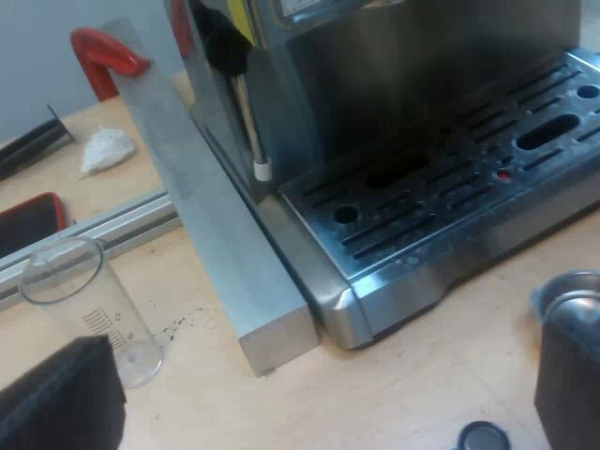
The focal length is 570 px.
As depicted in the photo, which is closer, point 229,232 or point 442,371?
point 442,371

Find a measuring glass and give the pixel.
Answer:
[80,301]

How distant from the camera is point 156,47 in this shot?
78.3cm

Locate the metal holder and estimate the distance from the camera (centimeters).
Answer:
(568,289), 36.8 centimeters

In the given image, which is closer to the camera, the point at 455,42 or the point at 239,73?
the point at 239,73

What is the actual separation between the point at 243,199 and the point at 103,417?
358 mm

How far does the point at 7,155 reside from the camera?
61.4cm

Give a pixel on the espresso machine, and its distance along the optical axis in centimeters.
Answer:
(422,187), 41.5 centimeters

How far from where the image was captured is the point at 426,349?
0.39 m

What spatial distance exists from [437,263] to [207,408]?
7.27 inches

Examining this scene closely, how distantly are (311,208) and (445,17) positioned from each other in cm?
17.2

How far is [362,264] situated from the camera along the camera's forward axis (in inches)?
14.92

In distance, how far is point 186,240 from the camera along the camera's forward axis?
509mm

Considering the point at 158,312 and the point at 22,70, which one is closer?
the point at 158,312

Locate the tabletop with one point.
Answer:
(422, 394)

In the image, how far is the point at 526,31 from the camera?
46.5 centimetres

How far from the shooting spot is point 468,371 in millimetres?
374

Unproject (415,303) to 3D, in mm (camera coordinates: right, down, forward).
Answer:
(74, 44, 389)

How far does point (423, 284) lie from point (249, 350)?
0.407ft

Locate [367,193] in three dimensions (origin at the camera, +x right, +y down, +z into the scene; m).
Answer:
(0.045, -0.034, 0.423)

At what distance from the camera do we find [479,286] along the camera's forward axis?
416 mm
